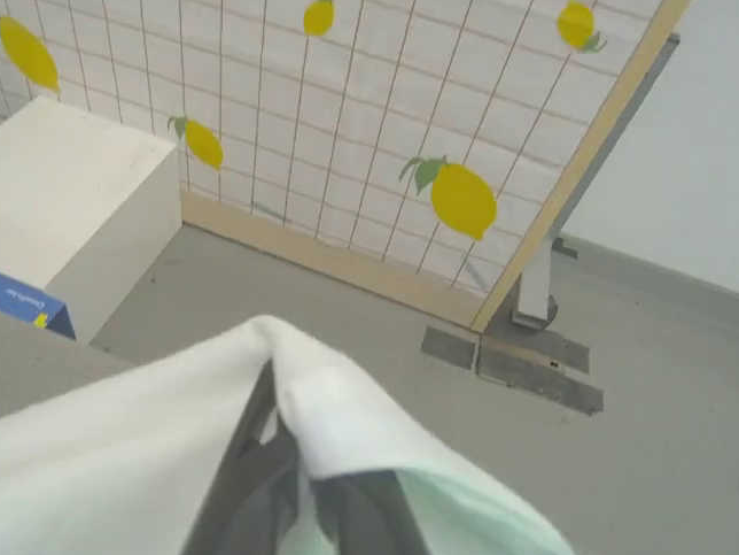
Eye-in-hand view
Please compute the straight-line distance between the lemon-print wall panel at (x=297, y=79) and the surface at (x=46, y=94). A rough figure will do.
around 39 cm

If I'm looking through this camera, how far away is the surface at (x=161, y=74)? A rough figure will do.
around 68 cm

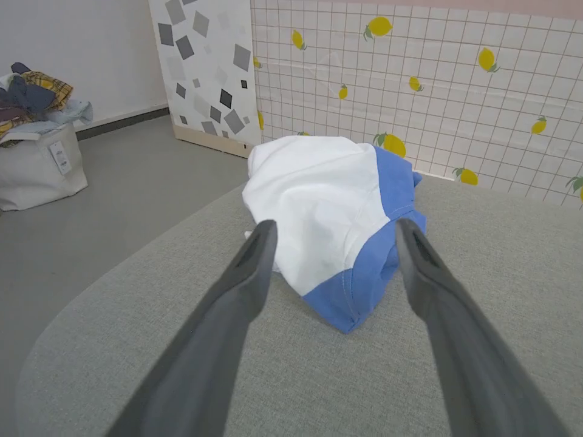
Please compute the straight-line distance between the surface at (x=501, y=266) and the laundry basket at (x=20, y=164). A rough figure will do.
around 139 cm

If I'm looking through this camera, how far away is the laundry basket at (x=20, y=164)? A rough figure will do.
around 106 cm

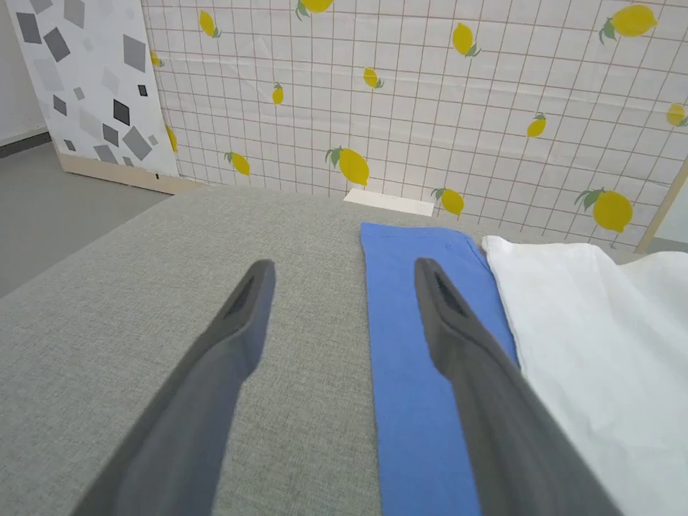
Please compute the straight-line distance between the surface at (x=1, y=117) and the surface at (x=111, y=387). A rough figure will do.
around 185 cm

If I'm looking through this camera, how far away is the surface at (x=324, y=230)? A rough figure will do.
around 35 cm

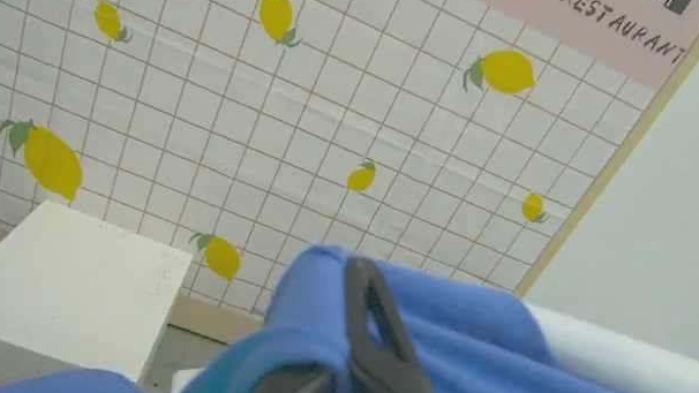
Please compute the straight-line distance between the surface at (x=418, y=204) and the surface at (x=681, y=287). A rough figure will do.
around 66 cm

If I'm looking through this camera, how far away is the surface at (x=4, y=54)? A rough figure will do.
around 70 cm

